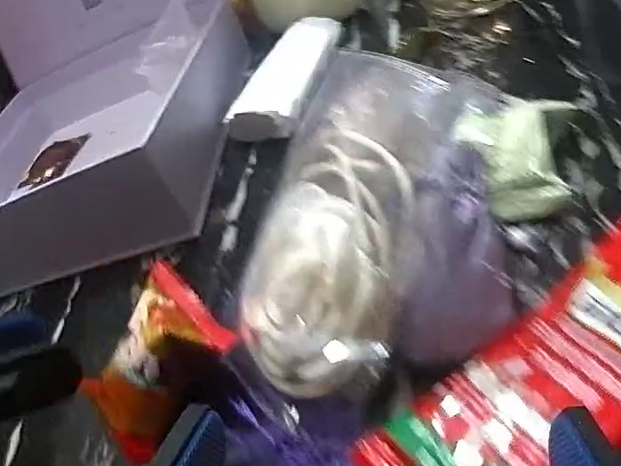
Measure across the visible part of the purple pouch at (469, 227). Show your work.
Actual size: about 7.4 cm
Opposite edges: (451, 364), (479, 153)
Size in pixels = sqrt((479 - 451)^2 + (364 - 153)^2) = 213 px
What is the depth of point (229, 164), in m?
0.30
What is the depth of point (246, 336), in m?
0.18
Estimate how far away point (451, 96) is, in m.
0.15
